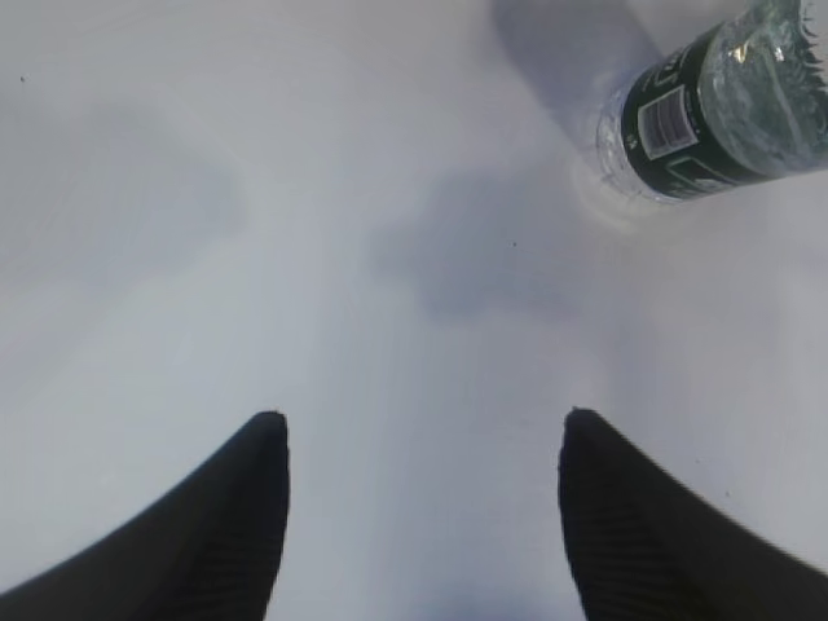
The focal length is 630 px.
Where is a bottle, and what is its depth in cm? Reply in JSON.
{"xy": [729, 115], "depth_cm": 19.9}
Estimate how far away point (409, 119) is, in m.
0.269
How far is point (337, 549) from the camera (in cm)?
26.5
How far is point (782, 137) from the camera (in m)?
0.189
